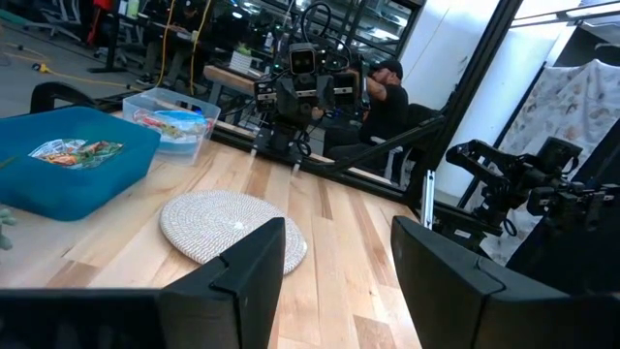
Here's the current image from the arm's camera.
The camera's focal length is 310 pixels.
From this vantage point, how far off is the spot at pixel (201, 115)? Give it in cm. No need to be exact. Digits only.
=> 65
Let me know the depth of the spot at pixel (561, 180). Give it in cm. No need to be exact. Digits only.
=> 70
What is the depth value of the spot at pixel (516, 174)? Give it in cm. No need to be exact. Digits only.
=> 76
